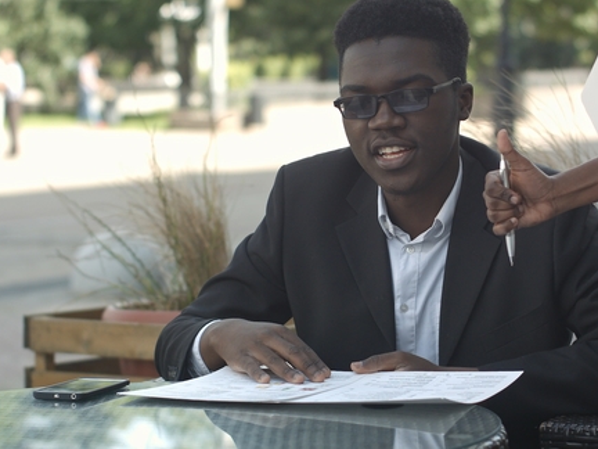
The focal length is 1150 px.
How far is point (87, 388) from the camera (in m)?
2.205
